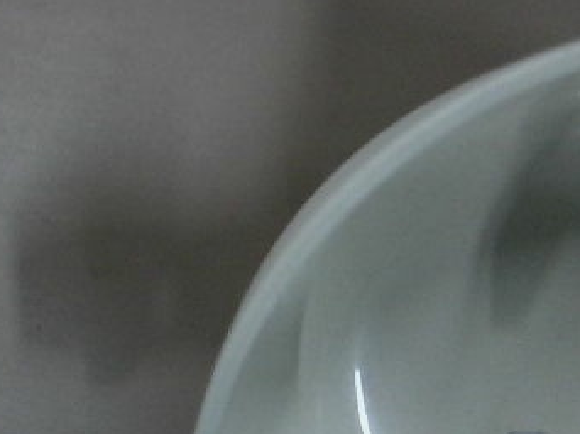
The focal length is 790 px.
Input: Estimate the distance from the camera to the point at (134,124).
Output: 19.0 centimeters
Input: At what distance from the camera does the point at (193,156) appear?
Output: 19.3 centimeters
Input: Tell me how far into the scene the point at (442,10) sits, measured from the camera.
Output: 19.0 centimeters
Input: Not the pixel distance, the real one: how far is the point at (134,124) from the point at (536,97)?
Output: 9.5 centimeters
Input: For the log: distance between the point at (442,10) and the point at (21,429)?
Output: 15.4 centimeters
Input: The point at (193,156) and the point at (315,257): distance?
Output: 3.9 centimeters
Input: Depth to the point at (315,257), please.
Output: 19.7 centimeters
